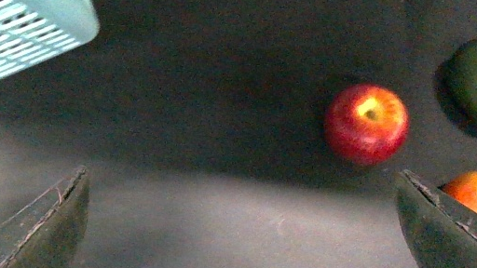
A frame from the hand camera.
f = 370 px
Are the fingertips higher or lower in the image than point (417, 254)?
higher

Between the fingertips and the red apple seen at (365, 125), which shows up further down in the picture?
the fingertips

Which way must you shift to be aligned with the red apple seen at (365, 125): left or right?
right

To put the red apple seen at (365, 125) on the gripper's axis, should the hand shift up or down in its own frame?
down

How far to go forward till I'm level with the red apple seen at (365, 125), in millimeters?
230 mm

